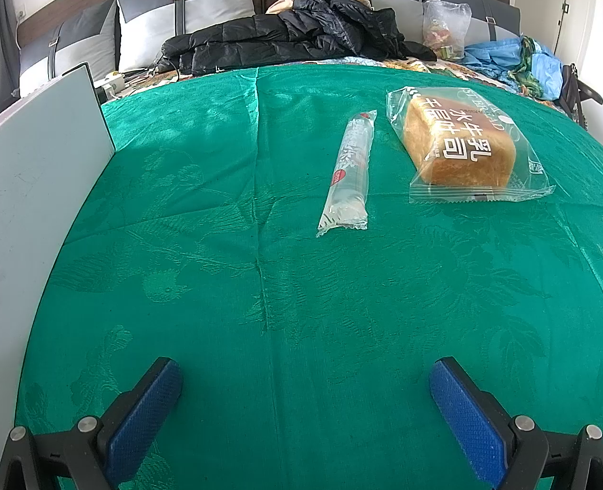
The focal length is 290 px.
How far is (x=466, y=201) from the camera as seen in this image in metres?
0.172

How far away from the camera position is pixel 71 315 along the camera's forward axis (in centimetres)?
12.0

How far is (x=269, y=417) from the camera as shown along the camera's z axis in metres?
0.093

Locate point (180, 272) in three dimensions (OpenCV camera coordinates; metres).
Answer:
(-0.060, 0.013, 0.138)

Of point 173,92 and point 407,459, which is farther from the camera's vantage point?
point 173,92

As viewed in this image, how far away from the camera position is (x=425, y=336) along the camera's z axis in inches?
4.44

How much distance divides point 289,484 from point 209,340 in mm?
67

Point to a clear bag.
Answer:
(462, 146)

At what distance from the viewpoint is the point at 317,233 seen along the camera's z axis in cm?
15.3

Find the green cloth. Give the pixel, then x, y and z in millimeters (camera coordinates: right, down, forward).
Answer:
(300,282), at (0, 17, 133)

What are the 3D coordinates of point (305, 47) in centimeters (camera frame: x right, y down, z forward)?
(1.1, -56.2, 69.6)

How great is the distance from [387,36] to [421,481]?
0.937 metres

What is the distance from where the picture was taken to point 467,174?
0.155m

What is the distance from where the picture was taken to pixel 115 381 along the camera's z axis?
0.326 feet

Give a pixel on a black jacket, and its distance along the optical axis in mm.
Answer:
(291, 39), 705 mm

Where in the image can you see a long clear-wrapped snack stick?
(348, 172)

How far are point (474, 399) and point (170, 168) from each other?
0.744ft

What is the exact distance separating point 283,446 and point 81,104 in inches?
10.65

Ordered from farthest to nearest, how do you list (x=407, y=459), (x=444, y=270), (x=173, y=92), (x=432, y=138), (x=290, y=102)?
(x=173, y=92) → (x=290, y=102) → (x=432, y=138) → (x=444, y=270) → (x=407, y=459)

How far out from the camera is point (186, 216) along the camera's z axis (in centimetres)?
16.5

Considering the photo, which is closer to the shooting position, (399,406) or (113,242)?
(399,406)
